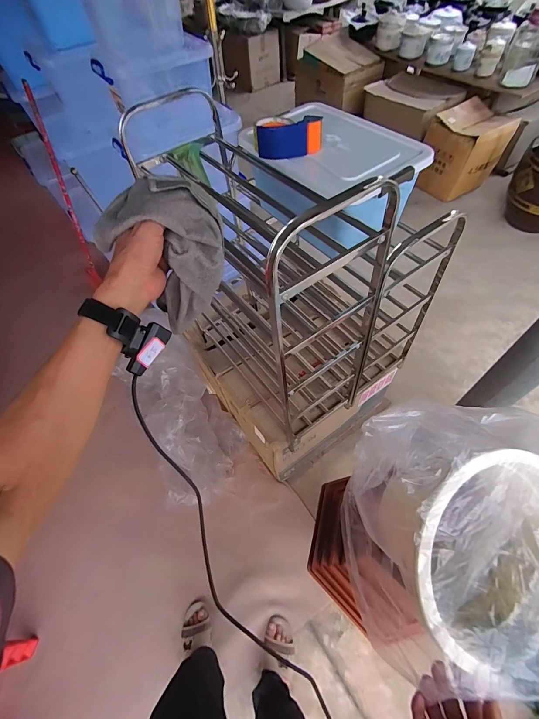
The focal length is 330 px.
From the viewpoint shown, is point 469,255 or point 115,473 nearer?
point 115,473

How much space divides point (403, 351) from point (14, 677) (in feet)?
5.324

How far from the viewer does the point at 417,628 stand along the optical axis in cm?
44.4

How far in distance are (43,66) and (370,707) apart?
8.772 feet

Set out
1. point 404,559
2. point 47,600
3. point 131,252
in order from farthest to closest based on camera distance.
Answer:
point 47,600
point 404,559
point 131,252

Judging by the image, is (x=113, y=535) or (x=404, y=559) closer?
(x=404, y=559)

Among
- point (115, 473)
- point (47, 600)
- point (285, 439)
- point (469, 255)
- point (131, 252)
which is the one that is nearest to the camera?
point (131, 252)

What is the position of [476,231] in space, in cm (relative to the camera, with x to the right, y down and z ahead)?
(123.8, -76.3, 196.7)

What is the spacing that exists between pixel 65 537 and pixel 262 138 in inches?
61.03

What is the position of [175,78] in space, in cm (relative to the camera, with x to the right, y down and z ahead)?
(-29.8, -89.2, 104.3)

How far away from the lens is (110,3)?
33.54 inches

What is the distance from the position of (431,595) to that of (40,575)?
1427mm

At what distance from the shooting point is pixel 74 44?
4.422 feet

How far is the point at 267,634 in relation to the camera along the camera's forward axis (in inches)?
43.30

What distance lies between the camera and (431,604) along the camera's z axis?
40.4cm

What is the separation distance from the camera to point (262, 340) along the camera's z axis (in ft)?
3.837

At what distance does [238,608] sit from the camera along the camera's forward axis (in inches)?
44.71

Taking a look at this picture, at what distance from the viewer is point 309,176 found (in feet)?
2.462

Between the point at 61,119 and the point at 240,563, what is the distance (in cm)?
208.7

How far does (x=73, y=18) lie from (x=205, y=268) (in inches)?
64.48

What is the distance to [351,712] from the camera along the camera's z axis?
3.293 ft

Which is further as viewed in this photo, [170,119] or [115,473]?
[115,473]

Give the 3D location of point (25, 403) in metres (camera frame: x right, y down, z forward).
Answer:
(-0.239, 0.043, 0.322)
